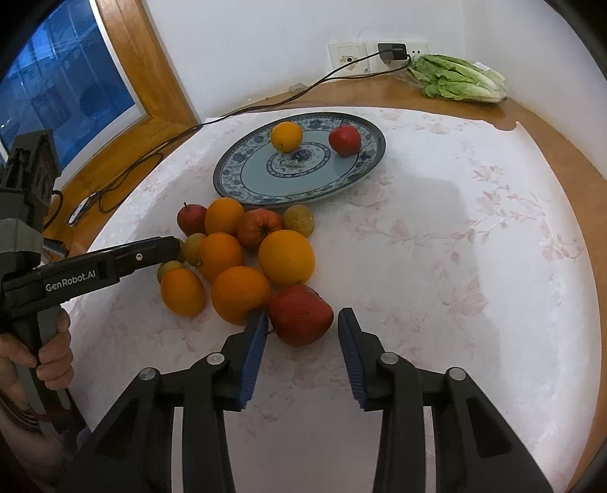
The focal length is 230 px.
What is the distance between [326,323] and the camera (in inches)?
4.22

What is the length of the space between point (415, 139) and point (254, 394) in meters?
0.278

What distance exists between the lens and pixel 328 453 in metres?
0.087

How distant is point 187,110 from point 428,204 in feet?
1.682

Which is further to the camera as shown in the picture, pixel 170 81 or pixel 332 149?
pixel 170 81

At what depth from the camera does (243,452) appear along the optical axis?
0.093 meters

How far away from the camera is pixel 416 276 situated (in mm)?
133

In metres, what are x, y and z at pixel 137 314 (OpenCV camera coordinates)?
(-0.147, 0.052, 0.164)

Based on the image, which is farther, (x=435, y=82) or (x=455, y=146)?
(x=435, y=82)

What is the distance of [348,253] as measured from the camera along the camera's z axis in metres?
0.154

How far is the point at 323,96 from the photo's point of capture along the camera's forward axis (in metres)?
0.365

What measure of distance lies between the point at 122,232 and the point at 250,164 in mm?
202

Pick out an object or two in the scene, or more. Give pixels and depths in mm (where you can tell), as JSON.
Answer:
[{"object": "red apple", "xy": [302, 321], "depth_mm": 105}, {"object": "plugged-in charger", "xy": [393, 51]}, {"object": "tablecloth", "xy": [455, 247], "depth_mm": 135}]

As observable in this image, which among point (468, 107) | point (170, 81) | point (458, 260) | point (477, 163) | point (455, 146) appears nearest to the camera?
point (458, 260)

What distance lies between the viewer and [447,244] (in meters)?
0.138

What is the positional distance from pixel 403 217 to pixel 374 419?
0.445 ft

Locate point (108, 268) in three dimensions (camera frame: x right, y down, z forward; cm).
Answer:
(-10.9, 0.7, 9.7)

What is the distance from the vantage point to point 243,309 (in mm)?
119
